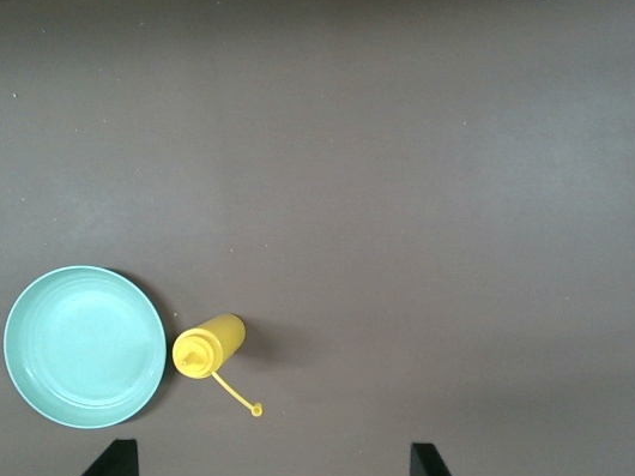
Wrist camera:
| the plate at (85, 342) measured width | 0.197 meters |
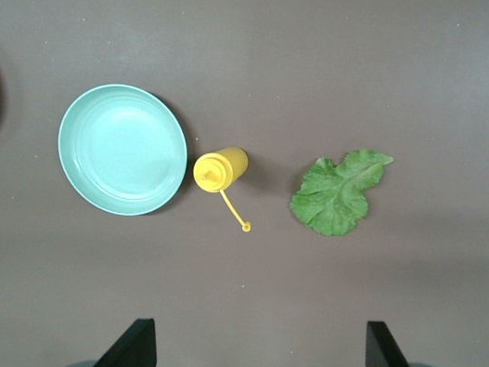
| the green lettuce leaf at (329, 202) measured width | 0.101 meters |
